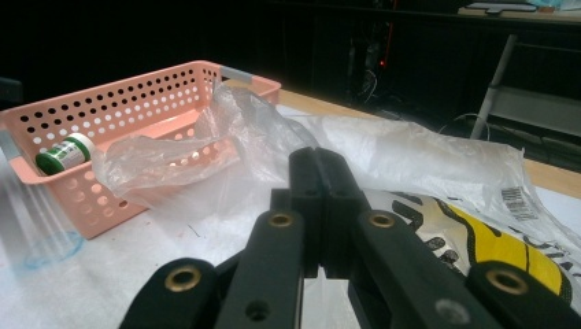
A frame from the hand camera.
Estimate how far from the lens pixel (43, 258) is.
(A) 0.9 feet (B) 0.6 feet
Answer: (A) 0.9 feet
What is the distance between the camera and pixel (304, 63)?
(A) 36.2 feet (B) 5.6 feet (C) 10.4 feet (D) 19.4 feet
Answer: (B) 5.6 feet
How much farther away does pixel (329, 73) sit than pixel (266, 236)?
(A) 0.6 feet (B) 1.3 feet (C) 5.5 feet (D) 2.7 feet
Answer: (C) 5.5 feet
distance camera pixel (511, 62)
(A) 2.2 feet (B) 9.0 feet (C) 18.0 feet (D) 4.5 feet
Answer: (D) 4.5 feet
